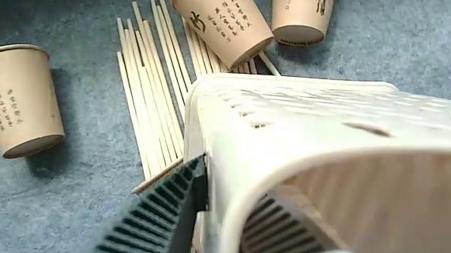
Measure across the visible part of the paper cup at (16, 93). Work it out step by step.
Real size: about 10.3 cm
Endpoints: (7, 46), (29, 154)
Size in pixels = sqrt((29 - 7)^2 + (154 - 46)^2) = 110 px
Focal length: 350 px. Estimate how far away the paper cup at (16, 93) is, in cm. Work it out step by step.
Depth = focal length * real size / size in pixels = 350 * 10.3 / 110 = 32.8 cm
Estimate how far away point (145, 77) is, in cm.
37.6
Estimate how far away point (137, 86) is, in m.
0.373
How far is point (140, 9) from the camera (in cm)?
40.5
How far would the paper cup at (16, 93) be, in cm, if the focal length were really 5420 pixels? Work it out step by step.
Depth = focal length * real size / size in pixels = 5420 * 10.3 / 110 = 507.5 cm
